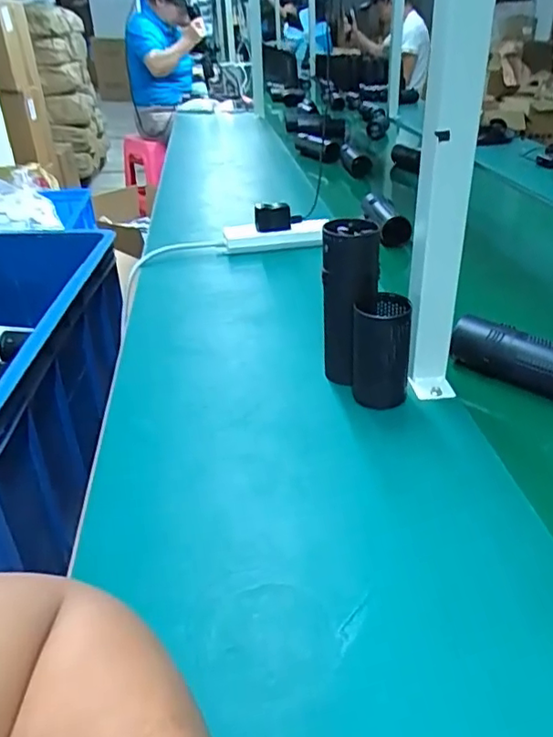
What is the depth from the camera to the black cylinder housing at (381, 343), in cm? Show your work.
Edges: (383, 292), (380, 410)
Actual size across the line of sight ~ 11.7 cm
Apparent size = sqrt((383 - 380)**2 + (410 - 292)**2) = 118 px
Focal length ~ 580 px
Distance = focal length * actual size / apparent size = 580 * 11.7 / 118 = 57.5 cm
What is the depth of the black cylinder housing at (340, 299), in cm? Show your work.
Edges: (350, 218), (350, 386)
Actual size across the line of sight ~ 17.0 cm
Apparent size = 386 - 218 = 168 px
Distance = focal length * actual size / apparent size = 580 * 17.0 / 168 = 58.7 cm
